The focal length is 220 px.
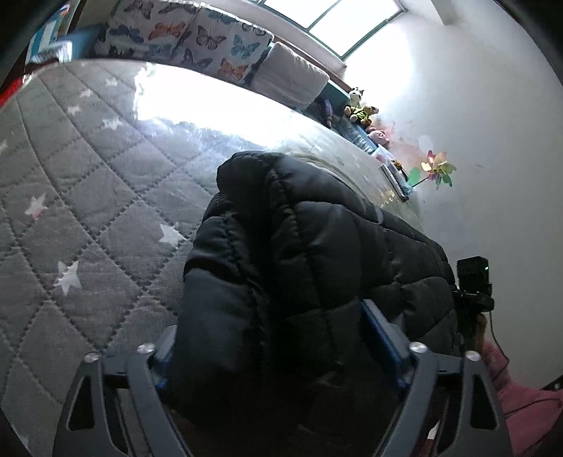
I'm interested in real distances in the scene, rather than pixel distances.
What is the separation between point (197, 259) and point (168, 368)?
0.051 meters

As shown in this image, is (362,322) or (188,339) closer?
(188,339)

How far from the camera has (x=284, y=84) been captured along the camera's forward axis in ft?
4.970

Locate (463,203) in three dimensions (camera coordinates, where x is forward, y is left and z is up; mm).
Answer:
(1345, -1570, 350)

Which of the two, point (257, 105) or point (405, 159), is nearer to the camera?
point (257, 105)

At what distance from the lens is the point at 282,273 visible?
92mm

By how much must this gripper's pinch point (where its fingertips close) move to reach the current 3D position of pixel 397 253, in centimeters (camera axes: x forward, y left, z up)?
(3.1, -9.7, 2.6)

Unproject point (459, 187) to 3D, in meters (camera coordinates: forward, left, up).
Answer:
(1.362, -1.559, 0.494)

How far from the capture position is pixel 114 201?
5.14 inches

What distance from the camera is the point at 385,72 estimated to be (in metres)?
1.755

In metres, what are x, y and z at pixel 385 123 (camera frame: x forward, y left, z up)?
(1.863, -1.120, 1.289)

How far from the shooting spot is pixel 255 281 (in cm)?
9.2

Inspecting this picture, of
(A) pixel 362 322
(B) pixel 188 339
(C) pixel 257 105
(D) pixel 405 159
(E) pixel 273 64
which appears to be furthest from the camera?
(D) pixel 405 159

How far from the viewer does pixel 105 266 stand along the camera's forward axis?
109mm

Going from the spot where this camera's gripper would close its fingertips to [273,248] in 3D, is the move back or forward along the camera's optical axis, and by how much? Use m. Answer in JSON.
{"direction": "back", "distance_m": 0.032}

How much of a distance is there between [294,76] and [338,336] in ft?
6.759

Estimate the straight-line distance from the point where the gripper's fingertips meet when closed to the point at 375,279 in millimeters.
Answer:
65

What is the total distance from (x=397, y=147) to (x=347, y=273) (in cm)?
226.5

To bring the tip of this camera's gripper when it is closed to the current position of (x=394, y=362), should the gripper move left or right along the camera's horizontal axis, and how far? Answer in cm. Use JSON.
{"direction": "right", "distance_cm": 4.3}

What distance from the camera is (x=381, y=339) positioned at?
7.7 cm

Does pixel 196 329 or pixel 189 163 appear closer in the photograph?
pixel 196 329

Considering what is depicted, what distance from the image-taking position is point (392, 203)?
64.2 centimetres

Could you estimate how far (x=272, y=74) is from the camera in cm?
141.0

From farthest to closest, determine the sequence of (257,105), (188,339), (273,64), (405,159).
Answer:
(405,159), (273,64), (257,105), (188,339)

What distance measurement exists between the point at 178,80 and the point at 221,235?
1.133 ft

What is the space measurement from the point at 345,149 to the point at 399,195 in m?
0.366

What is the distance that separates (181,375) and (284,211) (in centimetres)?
8.0
